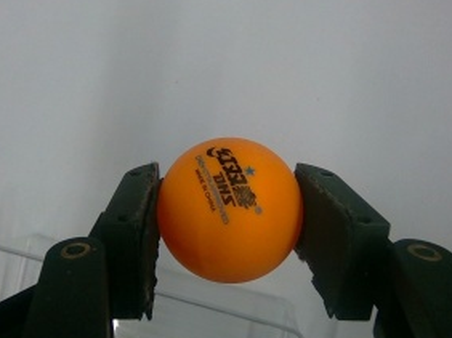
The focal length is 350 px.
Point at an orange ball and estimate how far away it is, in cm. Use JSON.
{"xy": [228, 201], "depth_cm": 6.9}
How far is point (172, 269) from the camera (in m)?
0.313
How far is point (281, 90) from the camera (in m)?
0.306
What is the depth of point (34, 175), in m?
0.349
